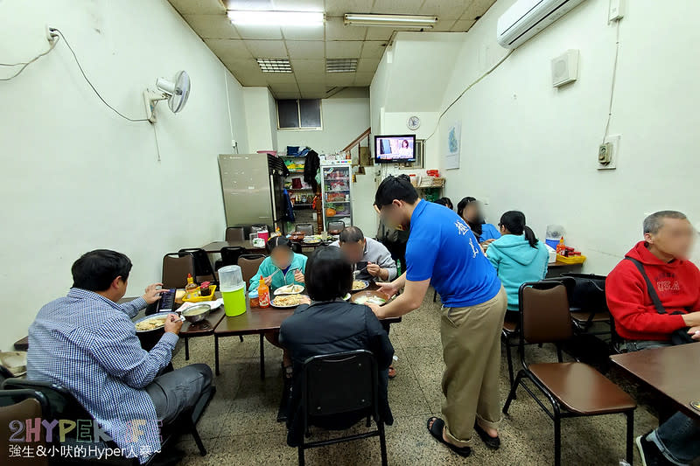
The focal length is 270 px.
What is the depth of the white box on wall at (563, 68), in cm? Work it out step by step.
Opposite edges: (565, 51), (565, 85)
True span ≈ 31.8 cm
Apparent span = 85 − 51 = 34 px
Depth = focal length × true span ÷ apparent span = 270 × 31.8 ÷ 34 = 252.5 cm
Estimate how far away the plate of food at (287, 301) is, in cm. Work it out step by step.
Opposite edges: (270, 302), (302, 300)
True span ≈ 21.1 cm
Apparent span = √((302 − 270)² + (302 − 300)²) = 32 px
Depth = focal length × true span ÷ apparent span = 270 × 21.1 ÷ 32 = 178.0 cm
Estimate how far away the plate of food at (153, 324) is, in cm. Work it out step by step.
Opposite edges: (135, 327), (166, 318)
True span ≈ 20.3 cm
Apparent span = √((166 − 135)² + (327 − 318)²) = 32 px
Depth = focal length × true span ÷ apparent span = 270 × 20.3 ÷ 32 = 171.3 cm
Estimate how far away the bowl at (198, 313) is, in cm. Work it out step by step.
Opposite edges: (184, 318), (210, 307)
True span ≈ 17.1 cm
Apparent span = √((210 − 184)² + (318 − 307)²) = 28 px
Depth = focal length × true span ÷ apparent span = 270 × 17.1 ÷ 28 = 164.9 cm
